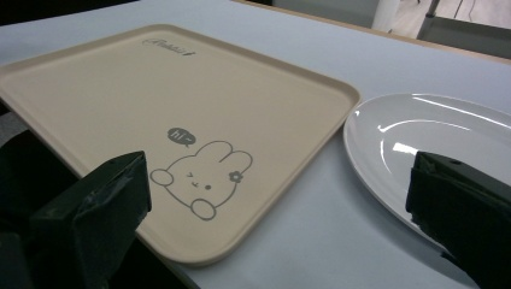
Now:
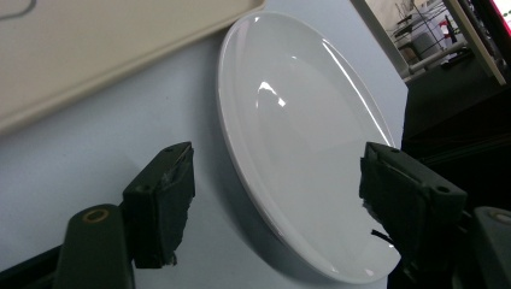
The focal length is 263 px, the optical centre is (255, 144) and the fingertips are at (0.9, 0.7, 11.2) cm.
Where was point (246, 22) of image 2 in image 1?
[352, 117]
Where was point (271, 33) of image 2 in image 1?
[374, 113]
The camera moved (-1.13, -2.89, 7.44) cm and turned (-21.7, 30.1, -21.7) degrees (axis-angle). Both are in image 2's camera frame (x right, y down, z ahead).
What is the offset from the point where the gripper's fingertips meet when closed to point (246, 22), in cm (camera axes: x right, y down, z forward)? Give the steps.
Match in image 1: (352, 117)
Lens distortion: small, but the shift is too small to rely on once the turn is undone
Estimated depth ≈ 17.8 cm
Right of the camera = (x - centre x) × depth / focal length = (246 - 255) × 17.8 / 263 = -0.6 cm
Down from the camera = (y - centre y) × depth / focal length = (22 - 144) × 17.8 / 263 = -8.3 cm
Offset = (right, down, depth) - fingertips = (-0.6, -8.3, 17.8) - (0.9, 0.7, 11.2) = (-1.5, -9.0, 6.6) cm
Between the fingers? no
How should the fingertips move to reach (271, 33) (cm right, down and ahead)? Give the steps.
Match in image 1: (374, 113)
Lens distortion: small
With the camera's turn undone = (374, 113) rotated by (21.7, -30.1, 21.7) degrees = (256, 33)
Parallax in x = 256 - 271 = -15 px
Pixels from centre = 256 - 255 = 1 px
Depth = (focal length × move right - pixels from centre × move ahead) / parallax = (263 × (-1.13) - 1 × 7.44) / (-15) = (-297.19 - 7.44) / (-15) = -304.63 / (-15) = 20.3 cm
Right of the camera = (x - centre x) × depth / focal length = (271 - 255) × 20.3 / 263 = 1.2 cm
Down from the camera = (y - centre y) × depth / focal length = (33 - 144) × 20.3 / 263 = -8.6 cm
Offset = (right, down, depth) - fingertips = (1.2, -8.6, 20.3) - (0.9, 0.7, 11.2) = (0.3, -9.3, 9.1) cm
Between the fingers? no
